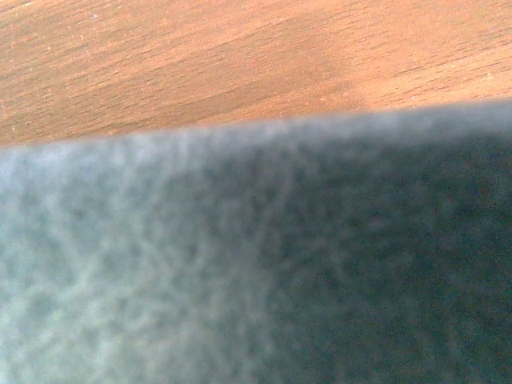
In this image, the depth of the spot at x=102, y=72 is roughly 4.1 inches.
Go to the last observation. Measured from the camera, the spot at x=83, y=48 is 4.1 inches away.
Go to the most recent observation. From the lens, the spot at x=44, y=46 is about 4.2 inches away.
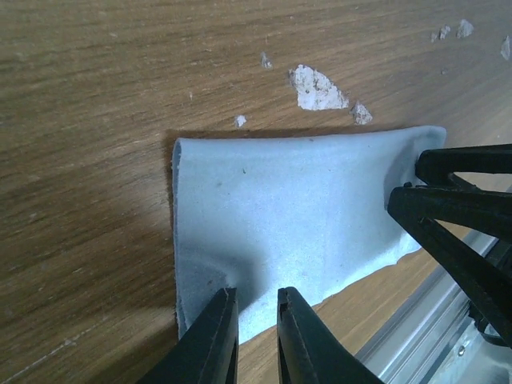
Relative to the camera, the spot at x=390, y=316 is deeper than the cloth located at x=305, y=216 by 2.7 inches.
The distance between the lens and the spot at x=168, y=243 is 3.2 inches.
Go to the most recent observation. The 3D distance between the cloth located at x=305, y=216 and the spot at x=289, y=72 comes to 1.8 inches.
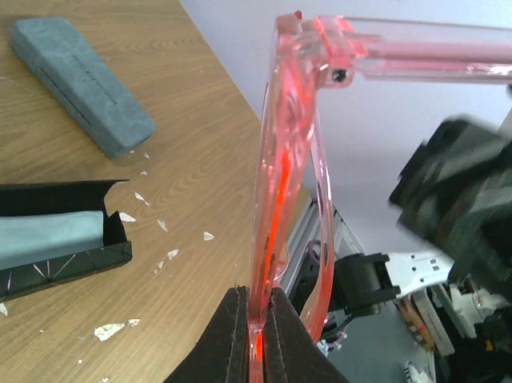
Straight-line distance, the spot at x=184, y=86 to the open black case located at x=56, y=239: 13.5 inches.
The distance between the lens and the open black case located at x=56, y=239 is 10.9 inches.
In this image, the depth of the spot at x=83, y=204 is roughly 11.6 inches.
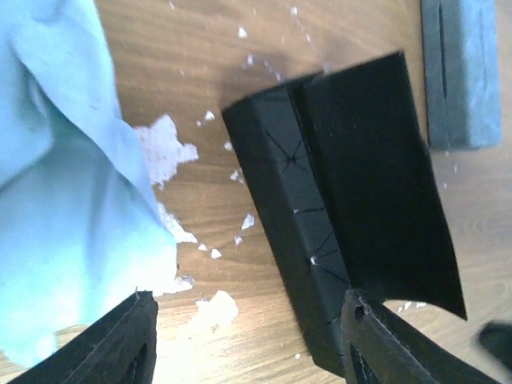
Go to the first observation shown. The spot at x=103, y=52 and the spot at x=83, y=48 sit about 0.3 inches from each other.
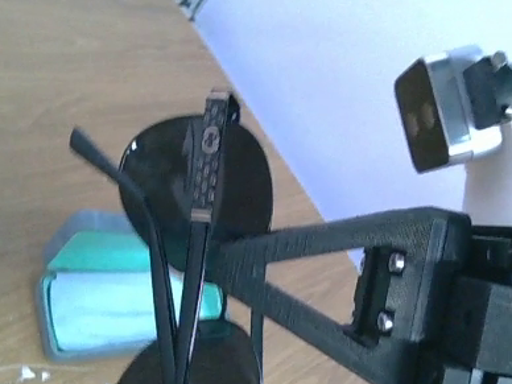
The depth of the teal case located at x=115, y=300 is 16.7 inches.
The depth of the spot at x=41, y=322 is 15.0 inches.
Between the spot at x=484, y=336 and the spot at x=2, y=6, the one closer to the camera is the spot at x=484, y=336.
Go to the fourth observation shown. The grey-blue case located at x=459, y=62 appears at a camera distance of 10.8 inches.
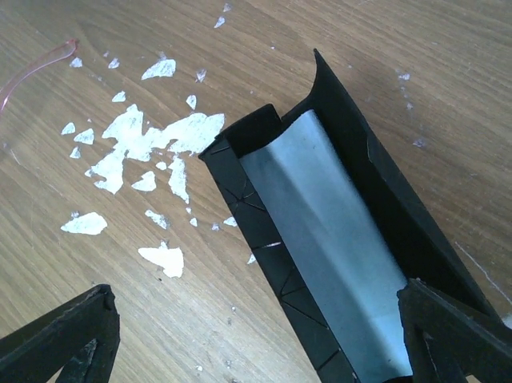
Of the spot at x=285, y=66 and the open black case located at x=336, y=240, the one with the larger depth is the spot at x=285, y=66.
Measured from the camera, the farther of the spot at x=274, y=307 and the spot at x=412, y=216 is the spot at x=274, y=307.
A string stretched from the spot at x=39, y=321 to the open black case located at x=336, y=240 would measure 5.1 inches.
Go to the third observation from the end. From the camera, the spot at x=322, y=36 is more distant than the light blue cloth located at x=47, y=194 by 3.9 inches.
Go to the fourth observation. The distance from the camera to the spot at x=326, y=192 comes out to 7.4 inches.
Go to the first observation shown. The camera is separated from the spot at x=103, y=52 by 4.1 inches.
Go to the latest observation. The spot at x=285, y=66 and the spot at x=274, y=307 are 5.8 inches apart.
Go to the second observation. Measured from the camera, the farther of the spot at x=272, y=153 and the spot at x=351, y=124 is the spot at x=351, y=124.
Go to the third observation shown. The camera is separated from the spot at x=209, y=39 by 28.0 inches.
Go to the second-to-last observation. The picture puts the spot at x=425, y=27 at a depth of 25.1 inches.
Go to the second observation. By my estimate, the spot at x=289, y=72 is 3.6 inches from the camera.
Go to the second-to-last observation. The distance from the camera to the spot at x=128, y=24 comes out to 26.5 inches.
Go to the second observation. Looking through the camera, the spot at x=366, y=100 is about 4.6 inches away.
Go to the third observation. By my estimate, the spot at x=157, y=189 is 15.7 inches from the camera.
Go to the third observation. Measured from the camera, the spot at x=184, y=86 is 20.9 inches away.
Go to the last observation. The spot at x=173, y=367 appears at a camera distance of 7.4 inches.
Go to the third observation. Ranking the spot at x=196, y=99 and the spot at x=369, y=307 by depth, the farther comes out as the spot at x=196, y=99.
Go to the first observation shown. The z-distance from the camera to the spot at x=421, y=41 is 3.7 inches.
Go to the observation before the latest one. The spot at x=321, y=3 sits 28.3 inches from the camera.
